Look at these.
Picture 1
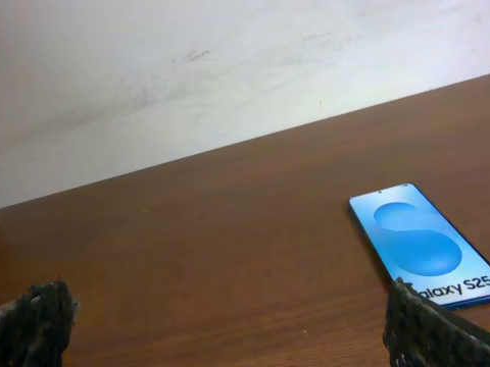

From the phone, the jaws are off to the left as seen in the photo.
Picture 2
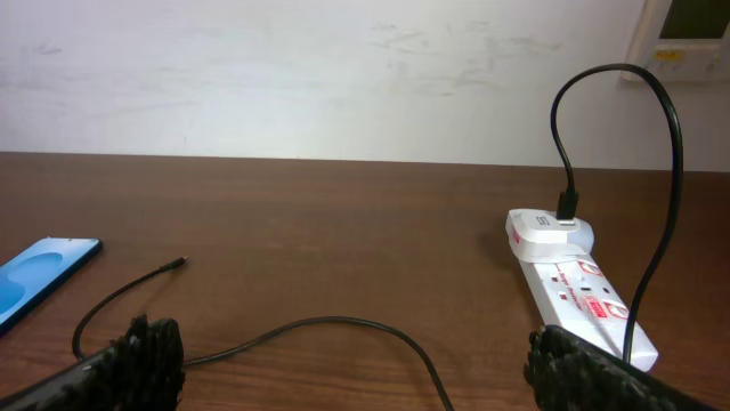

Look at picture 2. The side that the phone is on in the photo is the left.
